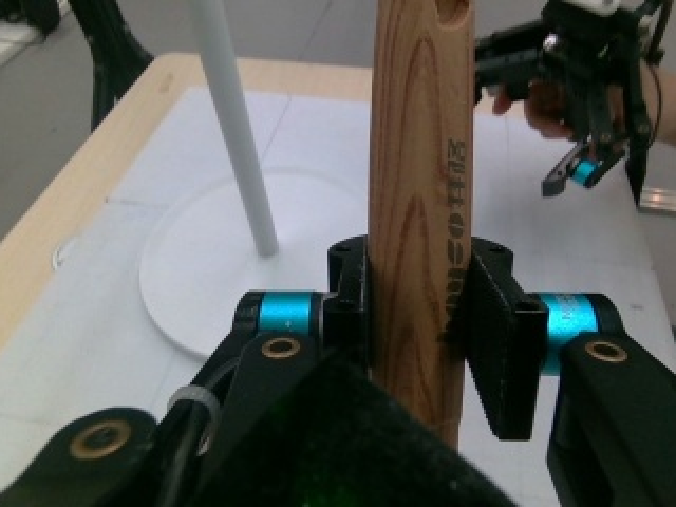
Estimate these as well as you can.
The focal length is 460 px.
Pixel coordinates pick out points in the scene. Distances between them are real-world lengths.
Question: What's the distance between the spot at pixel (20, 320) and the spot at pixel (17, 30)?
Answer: Approximately 2.02 m

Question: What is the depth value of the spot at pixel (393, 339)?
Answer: Approximately 0.10 m

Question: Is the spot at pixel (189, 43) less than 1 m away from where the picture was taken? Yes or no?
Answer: No

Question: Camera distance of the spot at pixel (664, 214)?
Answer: Approximately 1.22 m

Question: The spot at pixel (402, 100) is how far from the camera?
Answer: Approximately 0.09 m

